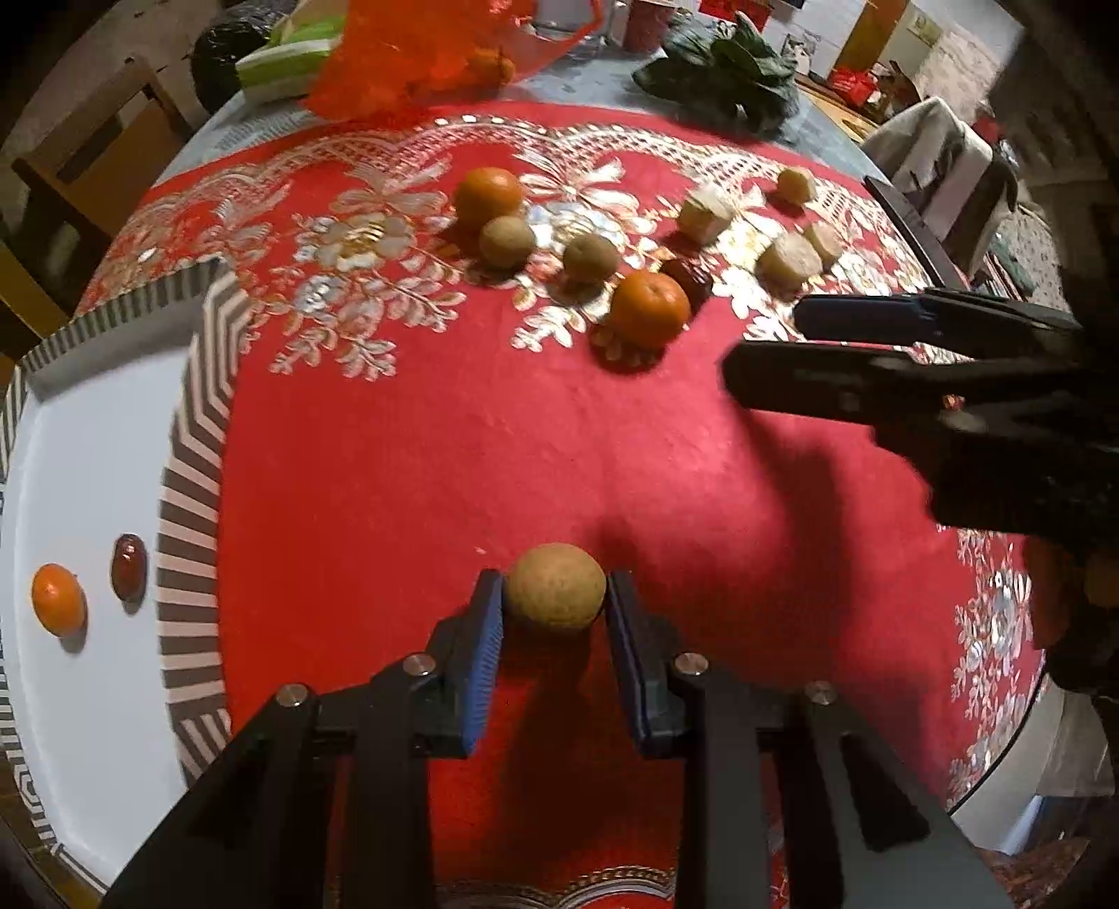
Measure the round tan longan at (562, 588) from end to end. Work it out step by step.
Actual size ≈ 2.7 cm
Endpoints: (504, 576), (604, 598)
Size in pixels = √((604 - 504)² + (598 - 576)²) = 102 px
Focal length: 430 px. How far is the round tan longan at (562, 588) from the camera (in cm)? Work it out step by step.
Depth = focal length · actual size / size in pixels = 430 · 2.7 / 102 = 11.4 cm
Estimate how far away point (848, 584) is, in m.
0.151
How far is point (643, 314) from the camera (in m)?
0.153
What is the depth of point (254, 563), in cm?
12.8
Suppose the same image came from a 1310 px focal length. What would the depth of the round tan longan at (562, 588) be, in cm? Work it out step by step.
Depth = focal length · actual size / size in pixels = 1310 · 2.7 / 102 = 34.7 cm
